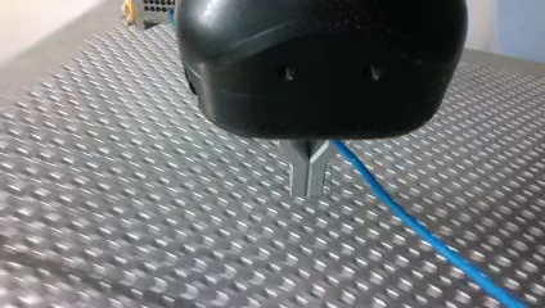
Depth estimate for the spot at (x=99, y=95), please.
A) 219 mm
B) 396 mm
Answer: B
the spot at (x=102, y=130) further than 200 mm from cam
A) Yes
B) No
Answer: A
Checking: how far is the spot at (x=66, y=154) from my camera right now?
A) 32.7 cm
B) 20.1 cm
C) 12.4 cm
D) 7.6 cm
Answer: A
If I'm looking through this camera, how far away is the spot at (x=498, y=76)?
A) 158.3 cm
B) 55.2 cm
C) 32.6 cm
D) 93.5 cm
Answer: B
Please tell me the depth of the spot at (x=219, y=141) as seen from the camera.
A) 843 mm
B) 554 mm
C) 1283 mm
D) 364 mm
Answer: D
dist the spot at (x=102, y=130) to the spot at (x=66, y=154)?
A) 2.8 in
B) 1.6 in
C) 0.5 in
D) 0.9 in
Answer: B
